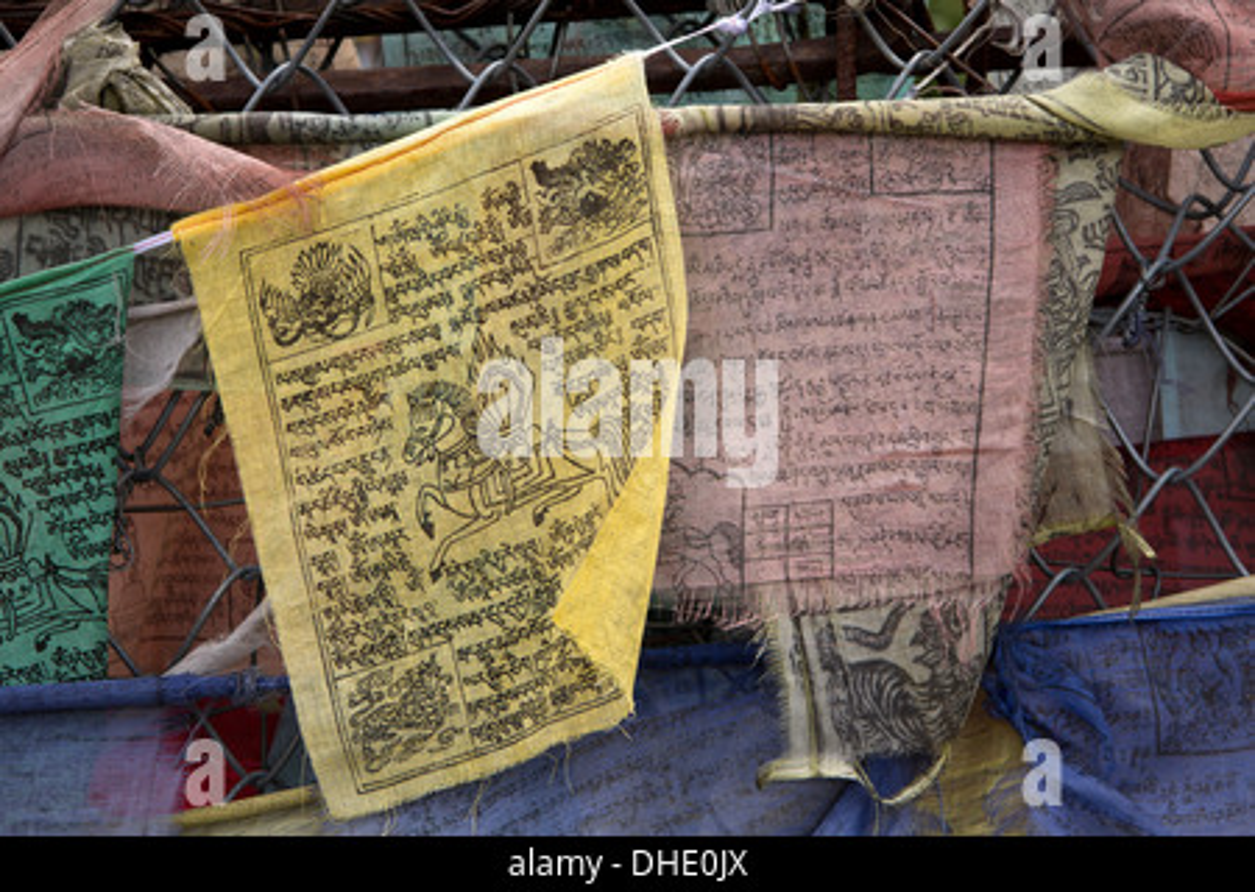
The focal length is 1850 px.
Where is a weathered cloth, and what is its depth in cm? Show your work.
Position in the image: (394, 430)
Edge pixels: (416, 793), (489, 107)
Apparent size = √((489 − 416)² + (793 − 107)²) = 690 px
Physical size ≈ 31.0 cm
Distance = focal length × physical size / apparent size = 1850 × 31.0 / 690 = 83.1 cm
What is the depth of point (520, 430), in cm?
83.3
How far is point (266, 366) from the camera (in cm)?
82.8
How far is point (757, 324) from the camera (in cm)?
85.2
